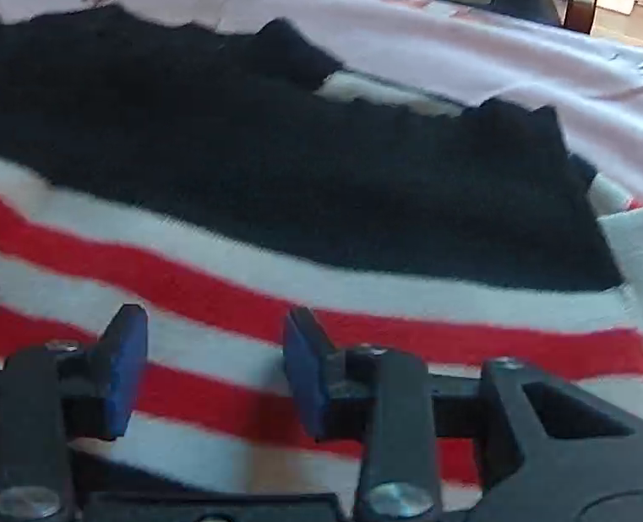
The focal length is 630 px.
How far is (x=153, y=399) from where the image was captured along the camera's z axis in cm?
16.1

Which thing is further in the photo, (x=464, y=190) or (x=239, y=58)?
(x=239, y=58)

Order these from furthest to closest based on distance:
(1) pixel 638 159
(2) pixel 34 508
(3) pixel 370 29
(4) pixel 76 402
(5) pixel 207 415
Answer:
(3) pixel 370 29 → (1) pixel 638 159 → (5) pixel 207 415 → (4) pixel 76 402 → (2) pixel 34 508

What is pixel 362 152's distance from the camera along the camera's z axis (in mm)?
243

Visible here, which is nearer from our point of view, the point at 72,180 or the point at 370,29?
the point at 72,180

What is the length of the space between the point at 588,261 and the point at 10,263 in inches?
7.60

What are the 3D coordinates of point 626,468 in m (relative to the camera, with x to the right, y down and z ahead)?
(0.037, 0.026, 0.067)

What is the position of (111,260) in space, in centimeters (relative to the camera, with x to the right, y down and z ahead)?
(-6.5, 0.1, 19.1)

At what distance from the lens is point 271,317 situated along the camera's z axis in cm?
18.4

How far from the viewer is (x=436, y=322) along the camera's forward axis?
0.616 feet

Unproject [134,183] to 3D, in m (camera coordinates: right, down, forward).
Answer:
(-0.066, -0.027, 0.216)

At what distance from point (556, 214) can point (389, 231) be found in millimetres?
65

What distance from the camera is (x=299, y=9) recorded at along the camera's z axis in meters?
0.33

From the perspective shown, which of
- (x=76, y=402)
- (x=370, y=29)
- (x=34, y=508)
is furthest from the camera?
(x=370, y=29)

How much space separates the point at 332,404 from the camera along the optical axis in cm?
9.9

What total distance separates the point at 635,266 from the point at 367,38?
0.602ft

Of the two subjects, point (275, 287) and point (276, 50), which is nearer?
point (275, 287)

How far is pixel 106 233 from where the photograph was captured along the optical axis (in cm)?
19.8

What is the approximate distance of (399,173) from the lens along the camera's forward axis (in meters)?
0.23

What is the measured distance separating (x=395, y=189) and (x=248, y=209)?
5.3cm

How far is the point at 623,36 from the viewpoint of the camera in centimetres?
118.7

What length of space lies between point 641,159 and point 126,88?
0.24m

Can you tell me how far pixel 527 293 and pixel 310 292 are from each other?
7.0cm
